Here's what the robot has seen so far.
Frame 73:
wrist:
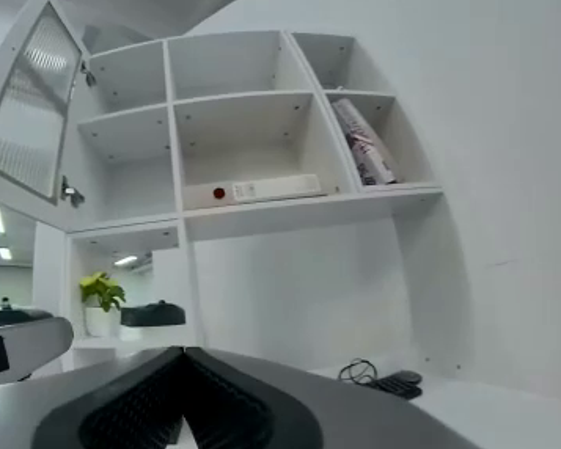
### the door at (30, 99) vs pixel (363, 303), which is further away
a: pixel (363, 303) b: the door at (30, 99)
a

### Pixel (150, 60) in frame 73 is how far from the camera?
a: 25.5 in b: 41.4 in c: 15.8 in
a

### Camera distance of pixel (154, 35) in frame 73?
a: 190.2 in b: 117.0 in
b

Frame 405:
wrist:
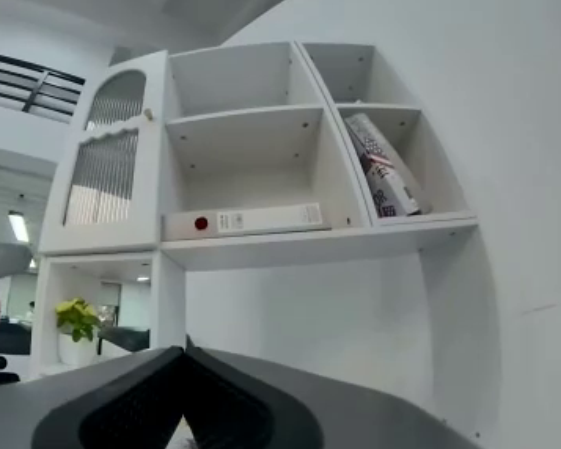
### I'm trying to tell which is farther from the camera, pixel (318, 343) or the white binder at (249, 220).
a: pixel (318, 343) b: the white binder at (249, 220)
a

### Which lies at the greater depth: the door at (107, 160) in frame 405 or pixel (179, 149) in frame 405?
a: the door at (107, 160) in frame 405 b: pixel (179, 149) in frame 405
b

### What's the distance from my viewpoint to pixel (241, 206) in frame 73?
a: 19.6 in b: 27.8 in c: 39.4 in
a

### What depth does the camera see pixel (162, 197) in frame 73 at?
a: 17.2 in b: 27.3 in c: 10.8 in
b

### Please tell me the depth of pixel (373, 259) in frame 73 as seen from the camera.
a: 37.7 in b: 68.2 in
a

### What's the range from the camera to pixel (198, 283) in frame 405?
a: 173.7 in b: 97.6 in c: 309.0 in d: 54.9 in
d

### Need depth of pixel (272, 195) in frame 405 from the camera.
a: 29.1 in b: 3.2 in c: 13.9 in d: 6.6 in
a

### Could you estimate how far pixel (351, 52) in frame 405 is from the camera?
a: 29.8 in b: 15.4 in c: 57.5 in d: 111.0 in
a

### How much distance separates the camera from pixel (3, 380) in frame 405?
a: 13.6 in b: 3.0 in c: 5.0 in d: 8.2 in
a

